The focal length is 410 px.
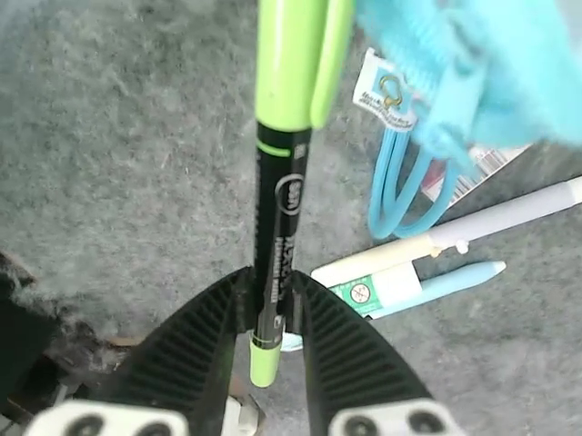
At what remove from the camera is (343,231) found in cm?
20.8

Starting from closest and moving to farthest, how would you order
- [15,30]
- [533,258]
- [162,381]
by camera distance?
1. [162,381]
2. [15,30]
3. [533,258]

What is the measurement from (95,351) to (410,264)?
0.195m

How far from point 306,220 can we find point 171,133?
0.075m

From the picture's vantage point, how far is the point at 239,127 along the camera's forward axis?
7.18 inches

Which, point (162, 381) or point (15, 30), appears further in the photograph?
point (15, 30)

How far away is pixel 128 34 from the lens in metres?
0.165

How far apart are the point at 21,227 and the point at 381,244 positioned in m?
0.188

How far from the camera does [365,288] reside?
0.207 m

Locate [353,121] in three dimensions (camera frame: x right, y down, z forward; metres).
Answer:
(0.023, -0.043, 0.179)

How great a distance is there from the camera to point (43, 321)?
22.9 centimetres

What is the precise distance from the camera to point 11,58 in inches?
6.73

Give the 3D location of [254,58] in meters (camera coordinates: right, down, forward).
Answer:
(-0.019, -0.065, 0.167)

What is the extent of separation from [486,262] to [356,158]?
9.1cm

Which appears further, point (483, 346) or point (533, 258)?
point (483, 346)

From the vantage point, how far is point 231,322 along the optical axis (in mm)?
110

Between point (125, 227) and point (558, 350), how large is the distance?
257mm

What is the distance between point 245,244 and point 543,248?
0.152 meters

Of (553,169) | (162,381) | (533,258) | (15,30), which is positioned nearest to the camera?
(162,381)

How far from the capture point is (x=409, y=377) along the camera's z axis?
0.088 metres

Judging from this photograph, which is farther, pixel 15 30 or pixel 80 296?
pixel 80 296

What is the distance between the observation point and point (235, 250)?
0.711 feet

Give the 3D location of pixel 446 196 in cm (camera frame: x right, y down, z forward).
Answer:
(6.2, -0.9, 17.4)
